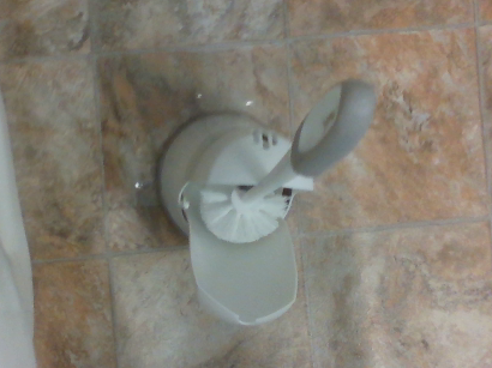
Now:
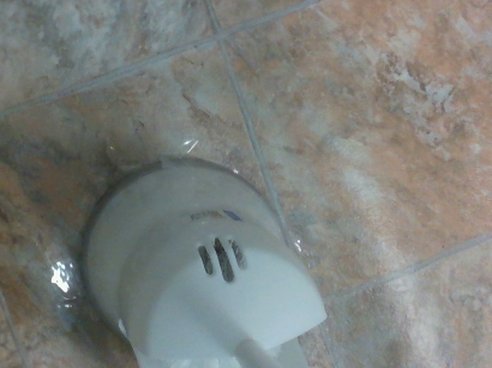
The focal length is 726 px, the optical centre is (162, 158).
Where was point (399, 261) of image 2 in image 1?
[365, 221]
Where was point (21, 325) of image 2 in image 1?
[109, 192]
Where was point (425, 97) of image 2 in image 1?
[410, 117]
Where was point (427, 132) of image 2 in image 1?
[406, 141]
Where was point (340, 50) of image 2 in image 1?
[362, 70]
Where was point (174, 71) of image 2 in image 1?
[252, 55]
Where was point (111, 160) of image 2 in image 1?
[197, 100]
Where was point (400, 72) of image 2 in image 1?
[398, 96]
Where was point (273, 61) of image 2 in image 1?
[317, 66]
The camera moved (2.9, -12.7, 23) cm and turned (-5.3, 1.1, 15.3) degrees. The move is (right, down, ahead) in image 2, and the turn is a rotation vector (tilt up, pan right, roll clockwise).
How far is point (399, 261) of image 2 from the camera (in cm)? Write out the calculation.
Same point in image 1: (365, 221)
Lens distortion: small
Corrected for the turn = (365, 221) rotated by (5.3, -1.1, -15.3) degrees = (351, 101)
Parallax in y = 101 - 261 = -160 px
Pixels from centre = 101 - 158 = -57 px
Depth = (focal length × move down - pixels from centre × move ahead) / parallax = (726 × (-12.7) - (-57) × 23) / (-160) = (-9220.2 - (-1311)) / (-160) = -7909.2 / (-160) = 49.4 cm
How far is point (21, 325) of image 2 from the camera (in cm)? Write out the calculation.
Same point in image 1: (109, 192)
Lens distortion: small
Corrected for the turn = (109, 192) rotated by (5.3, -1.1, -15.3) degrees = (97, 140)
Parallax in y = 140 - 325 = -185 px
Pixels from centre = 140 - 158 = -18 px
Depth = (focal length × move down - pixels from centre × move ahead) / parallax = (726 × (-12.7) - (-18) × 23) / (-185) = (-9220.2 - (-414)) / (-185) = -8806.2 / (-185) = 47.6 cm
